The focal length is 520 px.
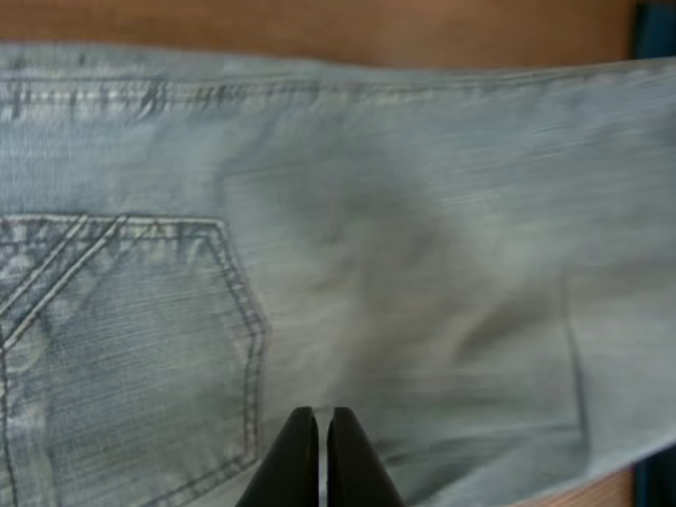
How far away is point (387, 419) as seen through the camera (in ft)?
0.951

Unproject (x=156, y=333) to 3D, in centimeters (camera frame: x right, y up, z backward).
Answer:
(-7.7, -3.4, -22.1)

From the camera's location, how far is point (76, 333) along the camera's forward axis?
19.9 cm

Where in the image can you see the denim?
(374, 232)

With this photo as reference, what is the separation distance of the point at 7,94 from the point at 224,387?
14.5 centimetres

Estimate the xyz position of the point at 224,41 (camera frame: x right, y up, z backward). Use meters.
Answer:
(-0.053, 0.099, -0.240)

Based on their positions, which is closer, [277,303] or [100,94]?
[100,94]

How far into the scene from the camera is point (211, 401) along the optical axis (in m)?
0.234

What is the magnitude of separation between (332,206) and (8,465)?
17.7 centimetres

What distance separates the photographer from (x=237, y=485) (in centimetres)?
23.6

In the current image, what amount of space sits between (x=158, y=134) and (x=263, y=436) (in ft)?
0.473

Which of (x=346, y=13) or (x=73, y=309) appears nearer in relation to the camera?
(x=73, y=309)

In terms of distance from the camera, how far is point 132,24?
0.217 metres

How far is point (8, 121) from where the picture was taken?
0.579 ft

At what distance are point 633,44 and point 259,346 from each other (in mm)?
393

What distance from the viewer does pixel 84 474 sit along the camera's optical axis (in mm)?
200

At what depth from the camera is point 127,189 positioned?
0.210 m

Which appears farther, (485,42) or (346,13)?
(485,42)
